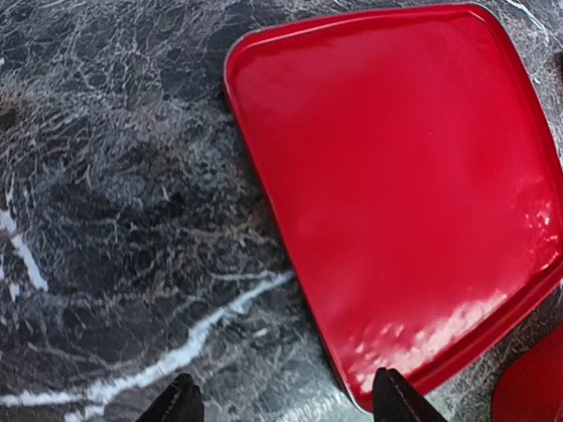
Prompt: So is the surface at <133, 80> further from the camera than 10 inches, would you say?
A: No
B: Yes
Response: A

Prompt: Need depth of the red lid at <400, 184> from the camera.
A: 4 inches
B: 6 inches
Response: B

Prompt: How much distance separates the camera from the surface at <359, 88>?
A: 6 inches
B: 4 inches
Response: A

Prompt: distance from camera to the surface at <403, 23>?
A: 6 inches
B: 4 inches
C: 11 inches
D: 2 inches
Response: A

Prompt: At what distance from the camera does the surface at <517, 178> appear?
A: 25 inches
B: 4 inches
C: 13 inches
D: 7 inches
Response: D

